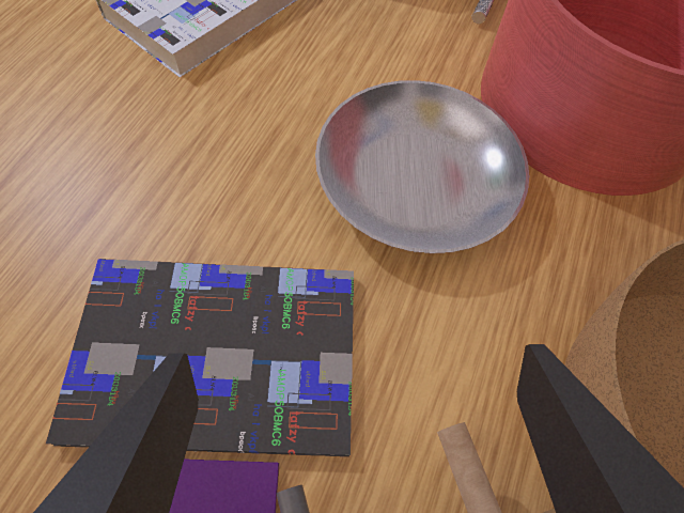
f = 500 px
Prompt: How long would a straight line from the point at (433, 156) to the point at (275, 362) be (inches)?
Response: Roughly 9.6 in.

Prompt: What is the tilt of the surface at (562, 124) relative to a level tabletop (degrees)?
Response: Roughly 89°.

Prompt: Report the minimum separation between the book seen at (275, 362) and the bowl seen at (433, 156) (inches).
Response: Roughly 1.2 in.

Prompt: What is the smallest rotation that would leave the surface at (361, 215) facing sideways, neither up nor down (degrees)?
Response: Roughly 54°.

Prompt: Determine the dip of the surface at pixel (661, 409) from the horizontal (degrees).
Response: Roughly 0°.

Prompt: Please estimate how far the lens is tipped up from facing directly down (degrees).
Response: Roughly 28°.

